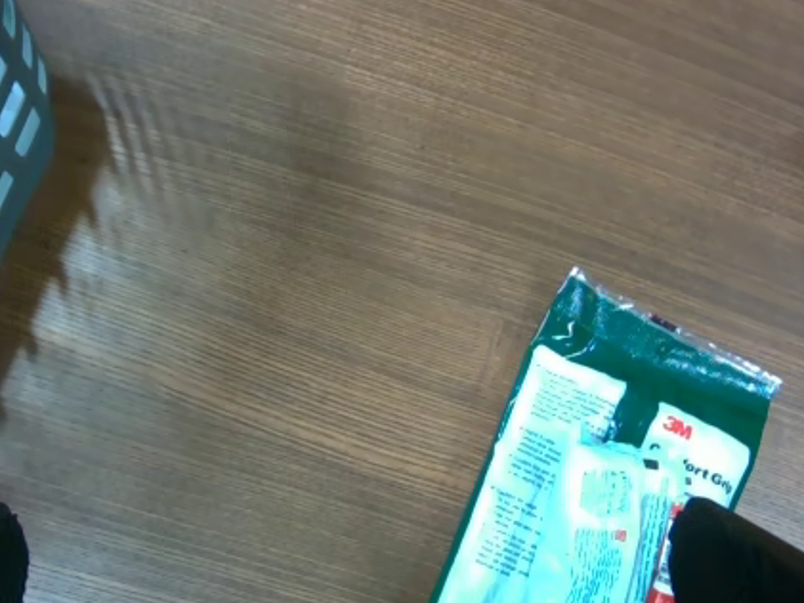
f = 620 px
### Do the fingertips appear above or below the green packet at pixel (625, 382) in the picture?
below

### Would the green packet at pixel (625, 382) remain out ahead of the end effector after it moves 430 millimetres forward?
no

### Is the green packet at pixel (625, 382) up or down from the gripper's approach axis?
down

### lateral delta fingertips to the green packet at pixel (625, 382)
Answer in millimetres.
right: 145

